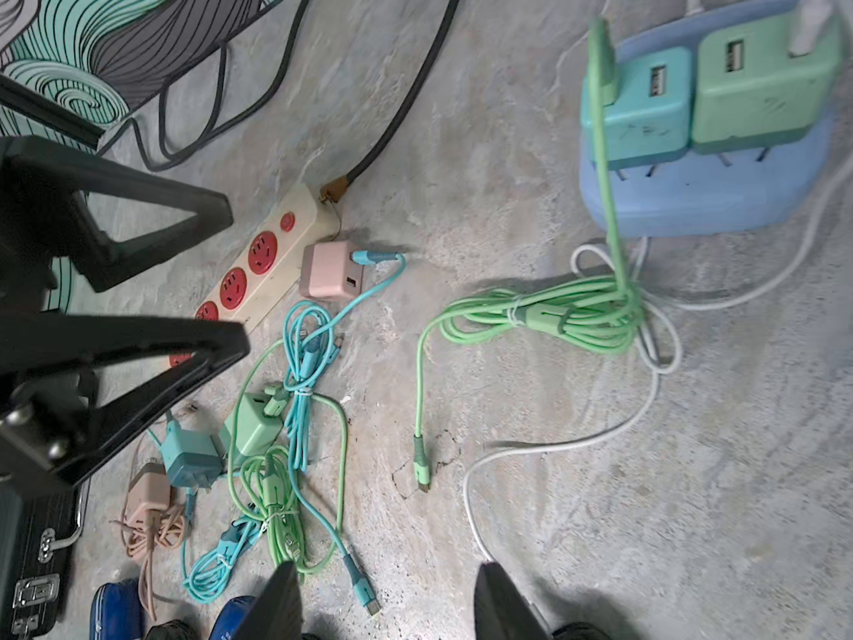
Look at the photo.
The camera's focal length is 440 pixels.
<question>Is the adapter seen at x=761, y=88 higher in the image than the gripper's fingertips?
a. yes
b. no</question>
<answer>a</answer>
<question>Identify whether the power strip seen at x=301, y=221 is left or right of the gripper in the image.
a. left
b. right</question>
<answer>a</answer>
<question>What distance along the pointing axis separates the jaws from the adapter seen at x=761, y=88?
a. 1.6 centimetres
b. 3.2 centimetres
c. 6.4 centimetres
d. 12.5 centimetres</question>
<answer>d</answer>
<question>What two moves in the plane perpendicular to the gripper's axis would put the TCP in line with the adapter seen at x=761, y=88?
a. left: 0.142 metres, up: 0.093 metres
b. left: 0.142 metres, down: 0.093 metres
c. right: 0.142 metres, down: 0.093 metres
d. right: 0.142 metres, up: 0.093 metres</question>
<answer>d</answer>
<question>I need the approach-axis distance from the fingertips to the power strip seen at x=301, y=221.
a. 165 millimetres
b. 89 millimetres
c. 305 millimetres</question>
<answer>c</answer>
